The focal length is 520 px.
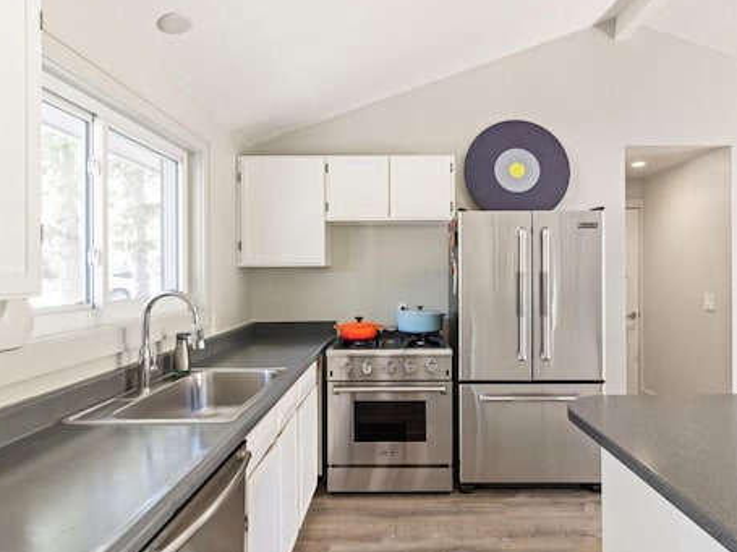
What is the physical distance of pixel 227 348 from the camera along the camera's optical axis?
2984 millimetres

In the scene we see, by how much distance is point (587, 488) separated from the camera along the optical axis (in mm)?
2971

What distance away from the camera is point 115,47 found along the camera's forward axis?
1.97 meters

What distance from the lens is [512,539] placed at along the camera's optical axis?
239 centimetres

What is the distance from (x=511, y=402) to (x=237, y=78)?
2292 mm

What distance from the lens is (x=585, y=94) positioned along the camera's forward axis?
12.0 ft

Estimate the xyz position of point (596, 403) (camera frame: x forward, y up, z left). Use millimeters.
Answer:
(1459, -373, -665)

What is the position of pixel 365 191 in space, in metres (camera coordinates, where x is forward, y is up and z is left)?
(3.39, 0.53, 0.01)

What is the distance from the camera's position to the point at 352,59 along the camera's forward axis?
2.93 m

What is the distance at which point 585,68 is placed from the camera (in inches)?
144

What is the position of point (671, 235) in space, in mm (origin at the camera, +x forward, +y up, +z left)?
(4327, 342, -2589)

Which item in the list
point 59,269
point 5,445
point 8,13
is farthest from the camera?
point 59,269

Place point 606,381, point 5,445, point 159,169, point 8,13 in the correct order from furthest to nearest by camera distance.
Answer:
point 606,381 → point 159,169 → point 5,445 → point 8,13

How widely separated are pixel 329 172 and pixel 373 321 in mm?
1067

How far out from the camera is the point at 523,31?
3376 millimetres

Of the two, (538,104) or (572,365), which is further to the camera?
(538,104)

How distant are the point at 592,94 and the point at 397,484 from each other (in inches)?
115

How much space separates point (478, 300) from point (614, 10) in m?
2.28

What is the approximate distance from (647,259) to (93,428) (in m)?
4.70

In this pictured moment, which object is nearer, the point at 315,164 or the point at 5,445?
the point at 5,445

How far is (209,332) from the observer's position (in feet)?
9.41

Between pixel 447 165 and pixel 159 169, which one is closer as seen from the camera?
pixel 159 169

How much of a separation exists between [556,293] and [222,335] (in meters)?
1.92
